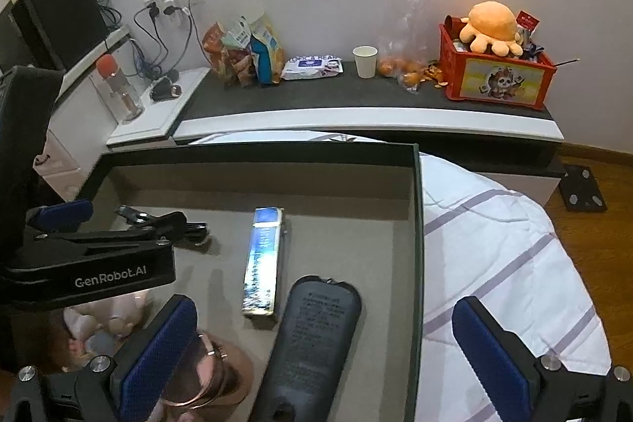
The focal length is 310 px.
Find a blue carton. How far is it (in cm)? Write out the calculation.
Location: (262, 264)
Endpoints: (246, 261), (280, 264)
Span in pixels = √((280 - 246)² + (264 - 261)²) = 34 px
Real span ≈ 2.1 cm
Distance = focal length · real span / span in pixels = 310 · 2.1 / 34 = 19.1 cm
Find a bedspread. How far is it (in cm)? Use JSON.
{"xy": [502, 259], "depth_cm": 17.6}
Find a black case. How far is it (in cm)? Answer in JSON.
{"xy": [311, 364], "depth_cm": 14.7}
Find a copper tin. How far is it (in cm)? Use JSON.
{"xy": [202, 379], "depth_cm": 11.3}
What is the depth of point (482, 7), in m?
0.57
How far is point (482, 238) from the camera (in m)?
0.19
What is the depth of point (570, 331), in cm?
13.8
